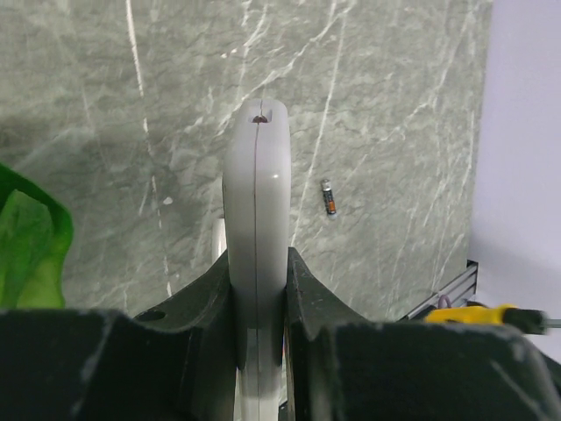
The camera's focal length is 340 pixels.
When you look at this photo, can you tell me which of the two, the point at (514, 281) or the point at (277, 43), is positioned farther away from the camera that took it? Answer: the point at (514, 281)
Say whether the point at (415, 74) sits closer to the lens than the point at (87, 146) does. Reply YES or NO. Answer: NO
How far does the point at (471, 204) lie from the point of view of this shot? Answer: approximately 644 millimetres
